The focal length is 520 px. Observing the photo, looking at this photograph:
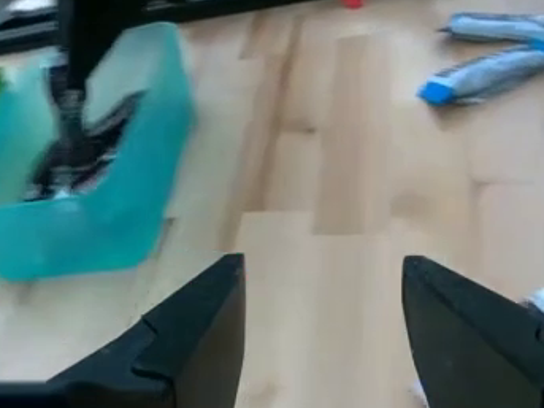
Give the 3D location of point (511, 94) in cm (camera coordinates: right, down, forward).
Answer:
(15.3, -7.0, 32.3)

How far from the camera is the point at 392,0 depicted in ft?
1.48

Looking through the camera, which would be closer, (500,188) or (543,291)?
(543,291)

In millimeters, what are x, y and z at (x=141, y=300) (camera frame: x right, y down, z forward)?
(-71, 52, 282)

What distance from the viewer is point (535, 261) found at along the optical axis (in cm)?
23.7

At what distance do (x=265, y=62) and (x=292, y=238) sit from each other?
0.20m

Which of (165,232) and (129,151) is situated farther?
(165,232)

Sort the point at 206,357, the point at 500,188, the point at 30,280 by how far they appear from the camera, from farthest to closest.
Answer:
the point at 30,280 → the point at 500,188 → the point at 206,357

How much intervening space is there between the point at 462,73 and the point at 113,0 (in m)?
0.22

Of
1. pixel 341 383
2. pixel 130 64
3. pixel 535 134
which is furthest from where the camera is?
pixel 130 64

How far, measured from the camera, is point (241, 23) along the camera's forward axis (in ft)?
1.62

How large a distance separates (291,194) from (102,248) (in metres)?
0.11

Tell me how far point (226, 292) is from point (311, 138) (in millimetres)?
267

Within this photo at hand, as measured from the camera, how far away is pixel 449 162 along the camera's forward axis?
0.29 m

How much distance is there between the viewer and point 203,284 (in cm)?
8.9

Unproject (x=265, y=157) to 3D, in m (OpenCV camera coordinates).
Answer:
(-0.004, -0.031, 0.341)

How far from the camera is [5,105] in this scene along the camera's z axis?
14.07 inches

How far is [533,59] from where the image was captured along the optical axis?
12.76 inches

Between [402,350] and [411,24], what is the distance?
0.949 feet

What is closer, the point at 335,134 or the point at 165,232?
the point at 165,232

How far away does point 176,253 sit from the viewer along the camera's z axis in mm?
301

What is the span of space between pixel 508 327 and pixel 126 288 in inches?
9.82

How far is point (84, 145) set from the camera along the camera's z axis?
0.34 metres
